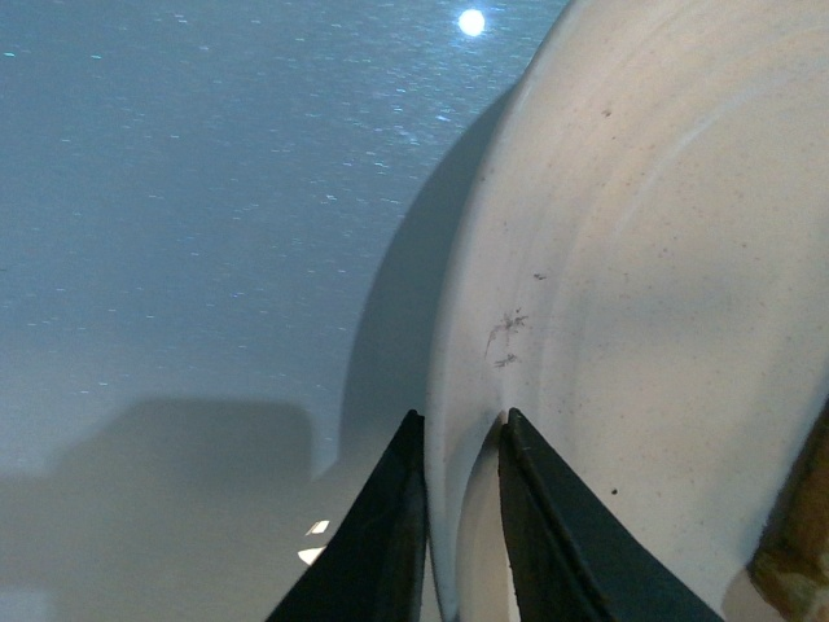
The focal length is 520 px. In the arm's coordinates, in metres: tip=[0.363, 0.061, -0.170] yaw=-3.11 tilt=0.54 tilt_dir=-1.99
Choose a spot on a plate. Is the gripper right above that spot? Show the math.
Plate: at (648, 287)
Going straight down, the gripper lands at: (459, 427)
Offset right in the image ~ 0.039 m
Offset up in the image ~ 0.029 m
Image right, in the arm's axes = (cos(yaw), sin(yaw)) = (cos(-3.11), sin(-3.11)) = (-1.000, -0.032)
Image up, in the arm's axes = (-sin(yaw), cos(yaw)) = (0.032, -1.000)
Move = offset right * image right + offset up * image up = 0.039 * (-1.000, -0.032) + 0.029 * (0.032, -1.000) = (-0.038, -0.030) m
Goal = tip + move = (0.363, 0.061) + (-0.038, -0.030) = (0.325, 0.031) m
Distance to move = sqrt((-0.038)**2 + (-0.030)**2) = 0.048 m
Lined up (within 0.02 m)? 0.048 >= 0.02, so no
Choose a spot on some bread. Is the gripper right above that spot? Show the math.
Bread: at (802, 546)
Going straight down, the gripper lands at: (459, 427)
Offset right in the image ~ 0.082 m
Offset up in the image ~ -0.030 m
Image right, in the arm's axes = (cos(yaw), sin(yaw)) = (cos(-3.11), sin(-3.11)) = (-1.000, -0.032)
Image up, in the arm's axes = (-sin(yaw), cos(yaw)) = (0.032, -1.000)
Move = offset right * image right + offset up * image up = 0.082 * (-1.000, -0.032) + (-0.030) * (0.032, -1.000) = (-0.083, 0.027) m
Goal = tip + move = (0.363, 0.061) + (-0.083, 0.027) = (0.280, 0.088) m
Distance to move = sqrt((-0.083)**2 + 0.027**2) = 0.087 m
Lined up (within 0.02 m)? 0.087 >= 0.02, so no
